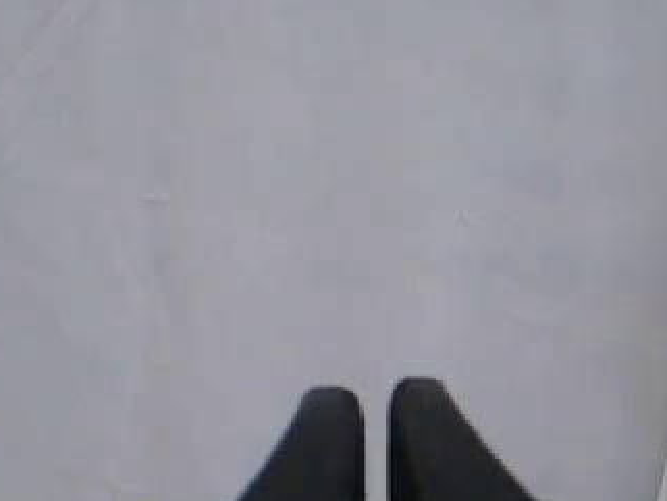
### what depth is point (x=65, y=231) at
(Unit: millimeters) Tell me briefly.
About 811mm.

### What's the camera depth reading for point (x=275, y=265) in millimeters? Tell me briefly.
Roughly 831mm.

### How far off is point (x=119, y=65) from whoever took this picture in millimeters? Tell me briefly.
Looks like 786mm.

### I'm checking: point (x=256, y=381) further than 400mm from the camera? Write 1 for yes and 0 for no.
1

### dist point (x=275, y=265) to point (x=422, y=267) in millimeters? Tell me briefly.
Approximately 122mm.

